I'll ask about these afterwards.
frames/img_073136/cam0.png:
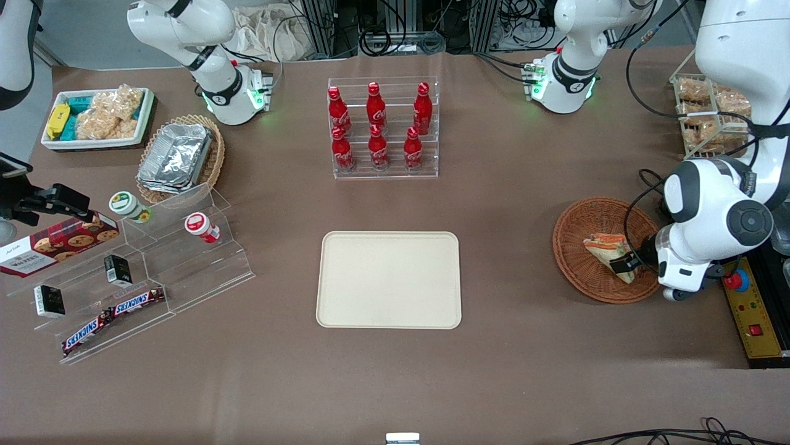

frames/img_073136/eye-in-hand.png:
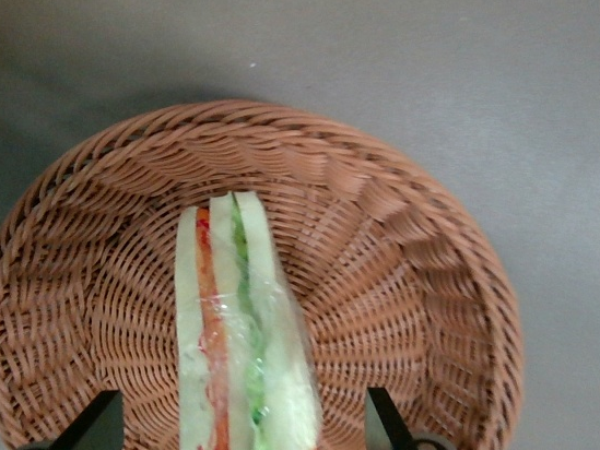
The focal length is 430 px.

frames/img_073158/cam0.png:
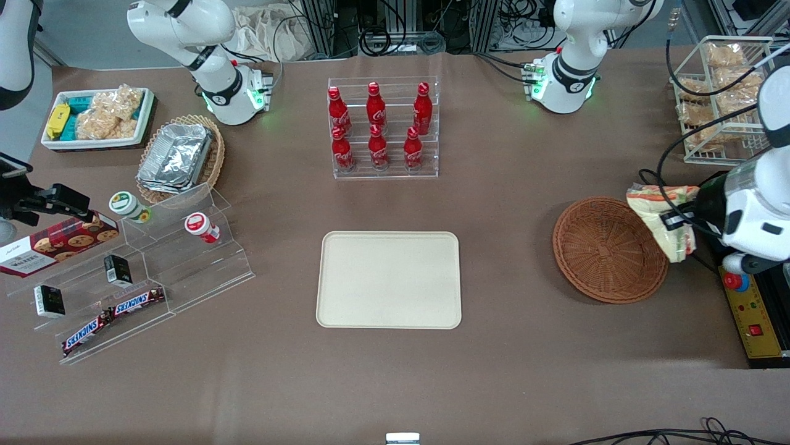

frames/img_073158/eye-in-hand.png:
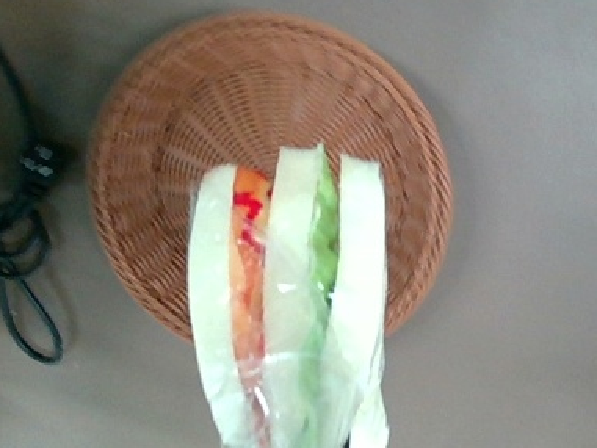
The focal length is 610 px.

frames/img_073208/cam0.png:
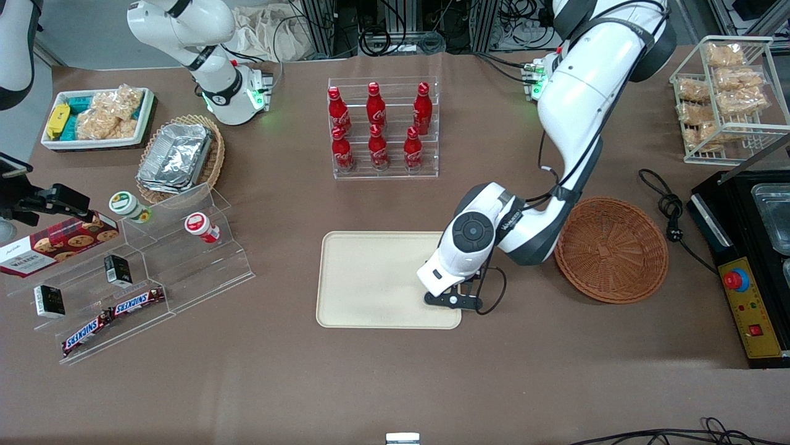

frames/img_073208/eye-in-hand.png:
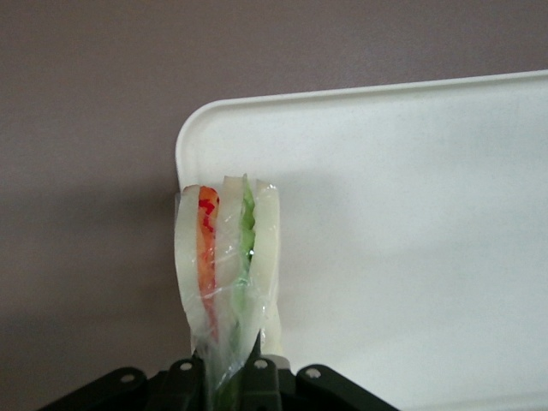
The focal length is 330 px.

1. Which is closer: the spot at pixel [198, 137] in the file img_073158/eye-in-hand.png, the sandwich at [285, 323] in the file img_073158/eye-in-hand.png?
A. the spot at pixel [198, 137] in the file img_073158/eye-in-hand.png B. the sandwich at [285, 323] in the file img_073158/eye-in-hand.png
B. the sandwich at [285, 323] in the file img_073158/eye-in-hand.png
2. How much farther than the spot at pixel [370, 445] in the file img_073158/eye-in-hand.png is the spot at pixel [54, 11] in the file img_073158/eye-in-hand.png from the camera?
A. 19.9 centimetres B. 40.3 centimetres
B. 40.3 centimetres
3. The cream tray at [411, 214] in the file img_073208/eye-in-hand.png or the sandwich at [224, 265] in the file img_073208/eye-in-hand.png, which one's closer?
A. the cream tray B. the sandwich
B. the sandwich
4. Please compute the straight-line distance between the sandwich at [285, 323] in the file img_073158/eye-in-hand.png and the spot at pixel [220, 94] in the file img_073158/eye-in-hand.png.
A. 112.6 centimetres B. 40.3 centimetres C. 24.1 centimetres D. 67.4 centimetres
B. 40.3 centimetres
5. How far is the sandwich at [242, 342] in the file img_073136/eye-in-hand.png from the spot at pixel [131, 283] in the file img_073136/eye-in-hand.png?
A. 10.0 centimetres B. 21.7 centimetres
A. 10.0 centimetres
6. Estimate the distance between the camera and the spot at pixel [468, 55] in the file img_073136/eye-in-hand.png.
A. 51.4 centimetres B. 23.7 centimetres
B. 23.7 centimetres
